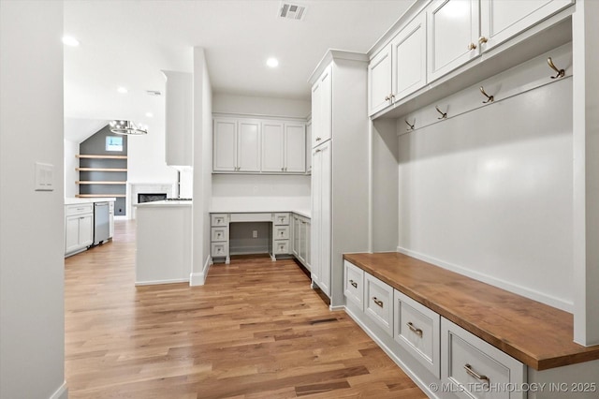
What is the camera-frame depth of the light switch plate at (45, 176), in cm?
130.8
